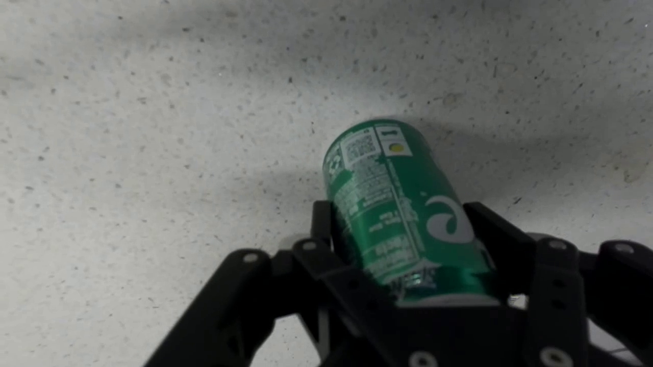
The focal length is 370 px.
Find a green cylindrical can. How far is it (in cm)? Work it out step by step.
Pixel: (400, 212)
Endpoints: (346, 256), (456, 195)
Span in pixels = sqrt((456 - 346)**2 + (256 - 195)**2) = 126 px
Real span ~ 5.0 cm
Distance = focal length * real span / span in pixels = 370 * 5.0 / 126 = 14.7 cm
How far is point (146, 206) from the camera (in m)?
0.197
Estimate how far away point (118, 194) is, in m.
0.190
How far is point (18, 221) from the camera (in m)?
0.190
